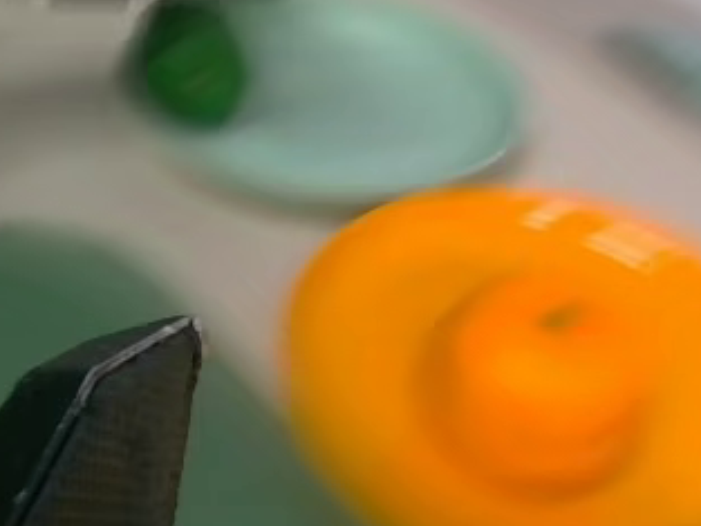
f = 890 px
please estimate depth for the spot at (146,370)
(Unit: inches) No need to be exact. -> Roughly 3 inches from the viewpoint.
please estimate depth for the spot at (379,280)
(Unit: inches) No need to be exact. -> Roughly 14 inches from the viewpoint.
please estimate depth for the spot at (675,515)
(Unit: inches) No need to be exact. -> Roughly 11 inches from the viewpoint.
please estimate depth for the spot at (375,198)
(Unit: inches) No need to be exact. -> Roughly 16 inches from the viewpoint.
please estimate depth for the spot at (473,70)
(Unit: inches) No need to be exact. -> Roughly 20 inches from the viewpoint.
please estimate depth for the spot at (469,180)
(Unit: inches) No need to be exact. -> Roughly 17 inches from the viewpoint.
